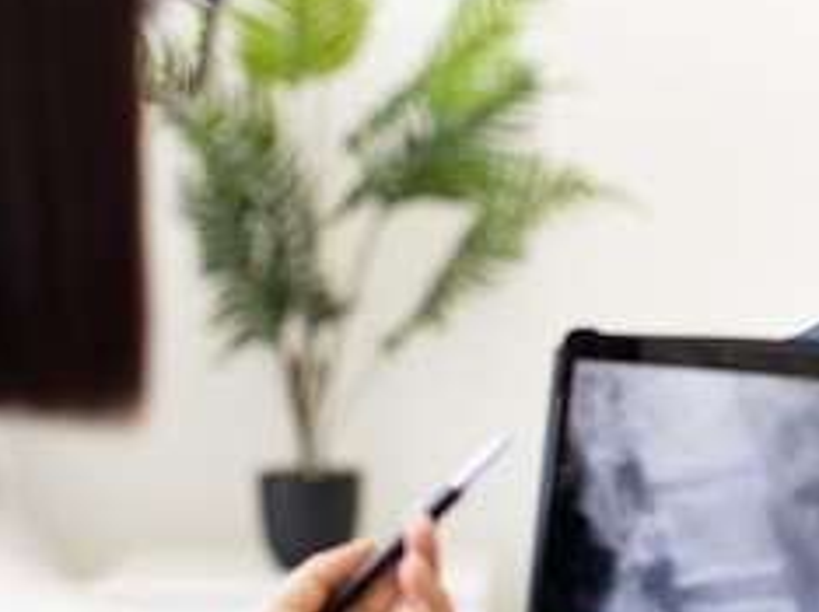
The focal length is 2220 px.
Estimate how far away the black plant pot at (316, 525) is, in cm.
317.0
